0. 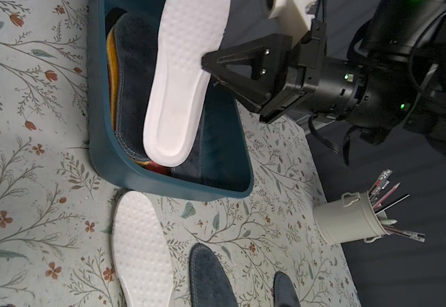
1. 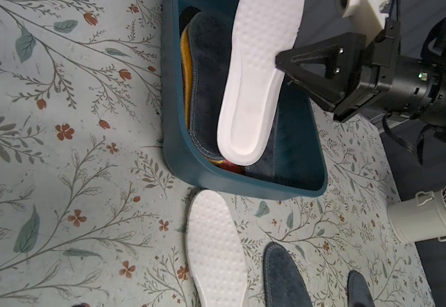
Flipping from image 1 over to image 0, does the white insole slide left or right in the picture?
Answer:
Left.
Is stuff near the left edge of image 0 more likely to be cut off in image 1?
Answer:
No.
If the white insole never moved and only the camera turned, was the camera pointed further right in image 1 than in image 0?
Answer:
No.
